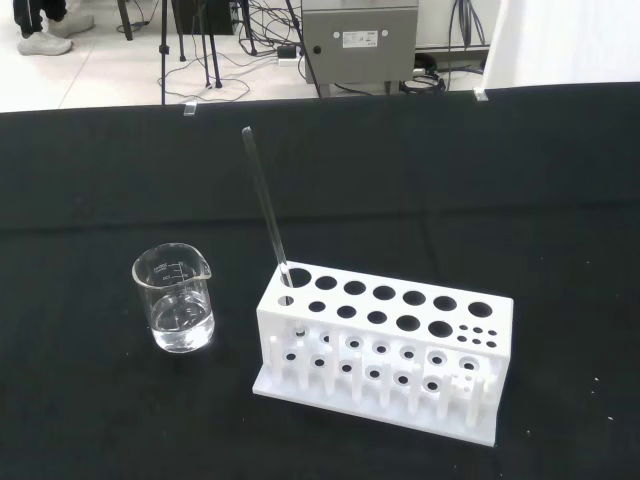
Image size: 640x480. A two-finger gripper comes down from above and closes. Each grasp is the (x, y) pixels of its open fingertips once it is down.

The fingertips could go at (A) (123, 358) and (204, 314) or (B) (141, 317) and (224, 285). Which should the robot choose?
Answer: B

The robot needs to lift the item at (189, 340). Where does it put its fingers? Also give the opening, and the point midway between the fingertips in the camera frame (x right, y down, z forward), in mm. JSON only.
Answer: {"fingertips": [[127, 296], [218, 273]], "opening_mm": 90, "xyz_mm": [-150, 44, 616]}

